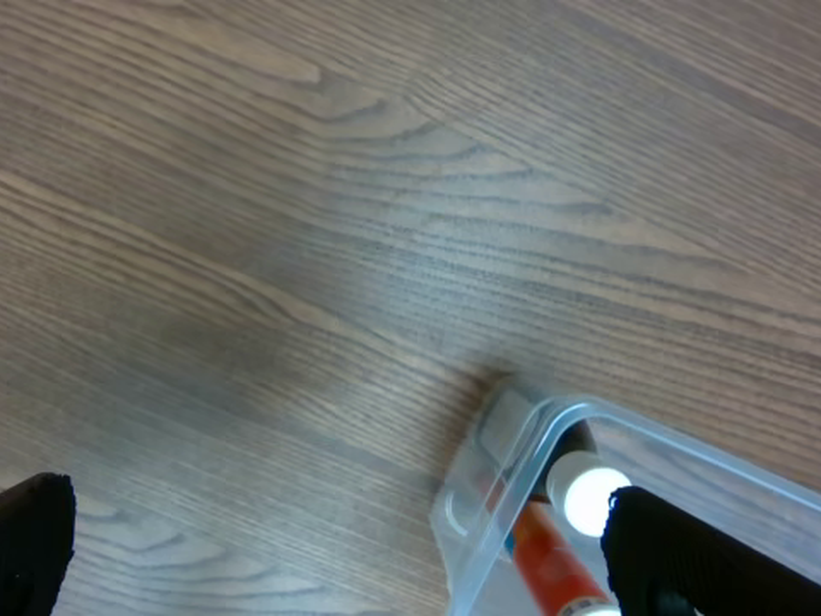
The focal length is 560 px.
Query: Estimate the distance from the camera to the container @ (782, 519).
[A] 50.9 centimeters
[B] 35.5 centimeters
Result: B
Query: With respect to the gripper, is the container located on the left or on the right?
[A] right
[B] left
Result: A
